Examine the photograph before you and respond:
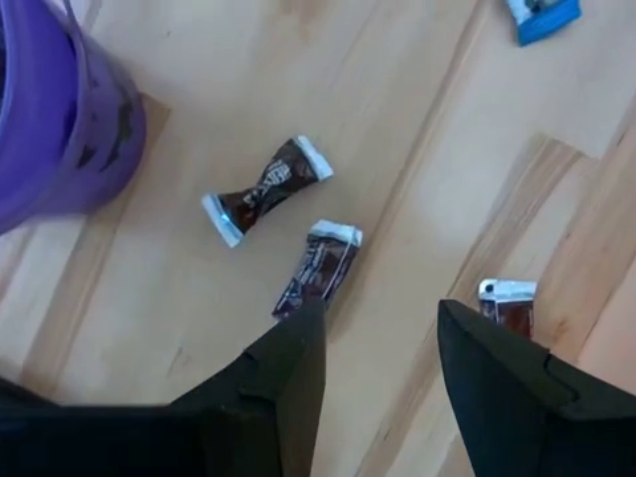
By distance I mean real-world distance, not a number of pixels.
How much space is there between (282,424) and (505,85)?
0.782 feet

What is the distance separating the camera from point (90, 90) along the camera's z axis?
0.199m

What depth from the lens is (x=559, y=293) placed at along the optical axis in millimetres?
239

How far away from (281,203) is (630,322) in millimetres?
214

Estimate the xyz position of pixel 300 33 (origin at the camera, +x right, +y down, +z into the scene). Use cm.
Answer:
(-1.0, -12.0, 25.2)

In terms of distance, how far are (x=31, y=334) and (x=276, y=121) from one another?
20.7 centimetres

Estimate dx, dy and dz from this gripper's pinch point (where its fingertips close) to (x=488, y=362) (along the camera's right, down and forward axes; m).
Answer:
(0.014, 0.002, -0.033)

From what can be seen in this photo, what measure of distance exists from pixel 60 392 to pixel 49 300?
0.197 ft

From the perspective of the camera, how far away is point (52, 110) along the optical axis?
0.176m

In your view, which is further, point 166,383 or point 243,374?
point 166,383

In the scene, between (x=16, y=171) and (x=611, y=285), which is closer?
(x=16, y=171)

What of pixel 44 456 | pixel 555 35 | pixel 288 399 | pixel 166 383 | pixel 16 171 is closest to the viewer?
pixel 44 456

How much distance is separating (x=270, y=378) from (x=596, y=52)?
265mm

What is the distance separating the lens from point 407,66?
9.66 inches

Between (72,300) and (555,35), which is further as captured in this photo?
(72,300)

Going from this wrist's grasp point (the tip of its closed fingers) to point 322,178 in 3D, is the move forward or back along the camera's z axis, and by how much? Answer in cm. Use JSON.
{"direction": "forward", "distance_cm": 13.4}

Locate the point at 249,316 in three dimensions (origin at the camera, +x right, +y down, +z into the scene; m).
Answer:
(-0.041, 0.047, 0.263)

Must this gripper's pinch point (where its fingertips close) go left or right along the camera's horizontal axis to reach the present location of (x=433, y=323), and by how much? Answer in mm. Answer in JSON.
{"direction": "right", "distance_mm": 52}

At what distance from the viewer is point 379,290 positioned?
252 mm

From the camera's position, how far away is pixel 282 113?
0.256 metres

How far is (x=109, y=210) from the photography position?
10.70 inches

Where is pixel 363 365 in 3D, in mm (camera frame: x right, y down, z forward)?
(28, 76, 256)

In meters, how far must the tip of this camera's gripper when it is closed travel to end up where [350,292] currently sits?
0.147

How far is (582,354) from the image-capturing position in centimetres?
23.9

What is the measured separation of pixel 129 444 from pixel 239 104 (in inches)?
9.62

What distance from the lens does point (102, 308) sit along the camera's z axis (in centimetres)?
27.5

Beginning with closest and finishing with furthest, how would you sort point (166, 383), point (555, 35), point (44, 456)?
1. point (44, 456)
2. point (555, 35)
3. point (166, 383)
